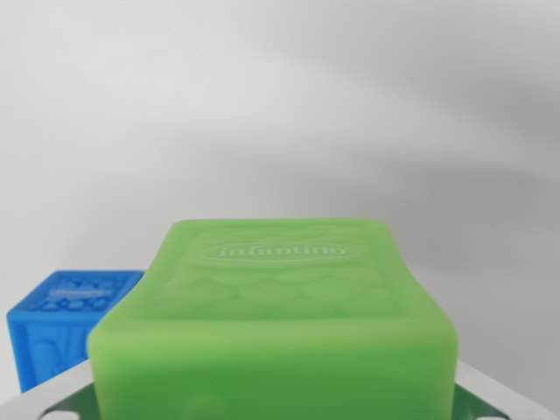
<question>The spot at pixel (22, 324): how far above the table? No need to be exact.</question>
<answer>It's 50 millimeters up.</answer>
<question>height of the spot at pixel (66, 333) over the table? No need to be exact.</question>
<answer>Its height is 48 millimeters.</answer>
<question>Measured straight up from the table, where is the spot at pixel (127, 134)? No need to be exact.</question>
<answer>Its height is 0 millimeters.</answer>
